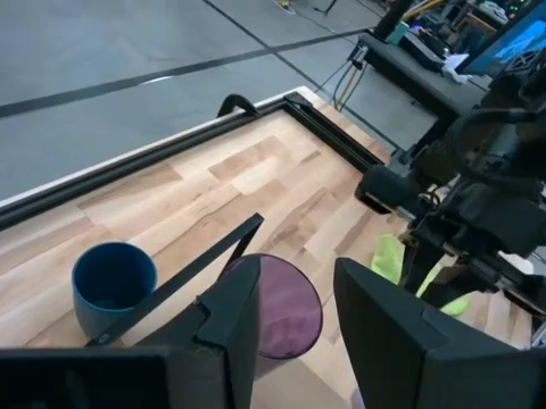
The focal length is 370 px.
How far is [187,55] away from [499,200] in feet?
8.53

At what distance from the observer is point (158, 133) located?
1.90 m

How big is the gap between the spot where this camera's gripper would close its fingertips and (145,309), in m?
0.18

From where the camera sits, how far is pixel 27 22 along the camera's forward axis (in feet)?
6.73

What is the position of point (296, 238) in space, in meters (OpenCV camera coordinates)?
(0.040, 0.058, 0.639)

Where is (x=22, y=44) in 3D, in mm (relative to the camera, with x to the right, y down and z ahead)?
(-1327, -844, 1908)

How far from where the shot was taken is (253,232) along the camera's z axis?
1.239ft

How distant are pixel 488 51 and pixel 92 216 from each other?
3.331 ft

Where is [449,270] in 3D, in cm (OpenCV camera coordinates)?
(14.5, 5.5, 30.4)

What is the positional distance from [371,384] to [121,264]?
367 millimetres

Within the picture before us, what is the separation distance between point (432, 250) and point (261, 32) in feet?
11.22

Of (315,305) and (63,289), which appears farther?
(63,289)

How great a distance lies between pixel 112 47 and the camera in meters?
2.23

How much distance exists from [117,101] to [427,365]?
212.9cm

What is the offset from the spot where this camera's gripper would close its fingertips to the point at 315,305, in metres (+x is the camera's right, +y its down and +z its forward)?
(0.027, 0.063, 0.195)

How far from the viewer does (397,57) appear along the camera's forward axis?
3.634 feet

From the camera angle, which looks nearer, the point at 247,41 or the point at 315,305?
the point at 315,305

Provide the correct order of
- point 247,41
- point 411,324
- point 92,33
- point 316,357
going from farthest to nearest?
point 247,41
point 92,33
point 316,357
point 411,324

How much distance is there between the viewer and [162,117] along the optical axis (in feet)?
6.53

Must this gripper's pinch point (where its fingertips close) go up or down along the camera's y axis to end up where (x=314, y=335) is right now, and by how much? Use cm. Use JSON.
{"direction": "down", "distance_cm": 8.2}

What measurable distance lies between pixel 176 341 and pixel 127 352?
2.6cm

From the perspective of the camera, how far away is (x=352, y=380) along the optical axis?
50.3 cm

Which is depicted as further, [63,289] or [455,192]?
[63,289]

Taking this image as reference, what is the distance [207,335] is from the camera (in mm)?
61

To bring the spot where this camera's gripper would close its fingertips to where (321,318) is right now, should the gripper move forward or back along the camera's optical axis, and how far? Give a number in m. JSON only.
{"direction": "forward", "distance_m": 0.186}

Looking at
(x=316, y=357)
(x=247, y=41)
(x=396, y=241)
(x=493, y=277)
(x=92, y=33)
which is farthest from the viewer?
(x=247, y=41)

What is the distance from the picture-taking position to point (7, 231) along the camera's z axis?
0.44 meters
